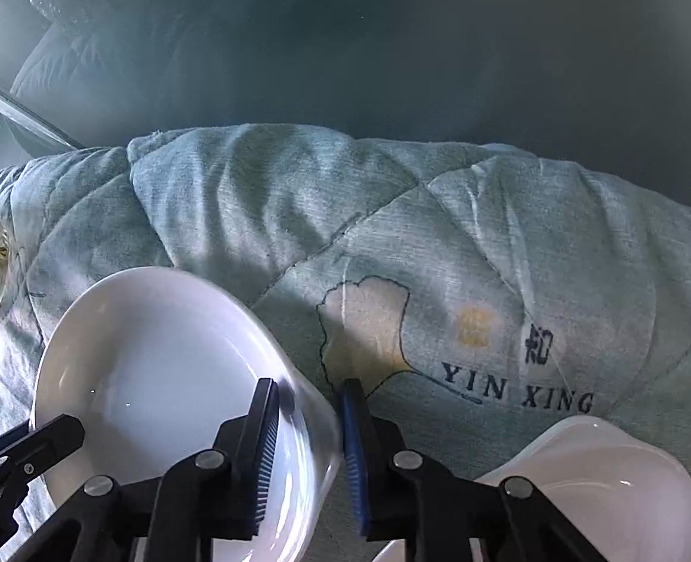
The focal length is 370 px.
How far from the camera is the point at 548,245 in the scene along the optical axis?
11.1cm

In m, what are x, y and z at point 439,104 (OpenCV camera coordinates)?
(0.039, -0.070, 0.131)

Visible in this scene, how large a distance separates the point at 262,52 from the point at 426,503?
20.4 centimetres

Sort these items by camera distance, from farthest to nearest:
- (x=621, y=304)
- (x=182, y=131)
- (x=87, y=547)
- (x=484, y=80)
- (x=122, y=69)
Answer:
(x=122, y=69) → (x=182, y=131) → (x=484, y=80) → (x=621, y=304) → (x=87, y=547)

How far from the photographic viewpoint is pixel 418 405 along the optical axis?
0.392 ft

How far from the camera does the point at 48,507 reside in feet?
0.458

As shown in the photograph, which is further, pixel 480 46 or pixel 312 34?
pixel 312 34

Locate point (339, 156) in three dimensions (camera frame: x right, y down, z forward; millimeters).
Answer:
(-1, -46, 130)

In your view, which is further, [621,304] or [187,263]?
[187,263]

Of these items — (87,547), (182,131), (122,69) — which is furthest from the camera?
(122,69)

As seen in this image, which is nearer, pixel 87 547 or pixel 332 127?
pixel 87 547

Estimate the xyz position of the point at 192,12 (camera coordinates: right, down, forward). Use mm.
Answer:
(-101, -191, 191)

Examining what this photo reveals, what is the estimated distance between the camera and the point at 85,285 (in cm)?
15.7

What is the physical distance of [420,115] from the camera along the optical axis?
0.433 feet

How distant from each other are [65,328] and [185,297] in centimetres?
7.2

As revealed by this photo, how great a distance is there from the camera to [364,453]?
79 mm

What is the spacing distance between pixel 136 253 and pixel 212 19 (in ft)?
0.536

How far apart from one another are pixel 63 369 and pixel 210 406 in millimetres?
87

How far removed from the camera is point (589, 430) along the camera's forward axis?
9.1 centimetres

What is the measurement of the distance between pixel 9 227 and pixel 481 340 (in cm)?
30.8

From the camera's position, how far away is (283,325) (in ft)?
0.439

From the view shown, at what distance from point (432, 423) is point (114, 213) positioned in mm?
175

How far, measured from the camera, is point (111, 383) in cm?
14.2
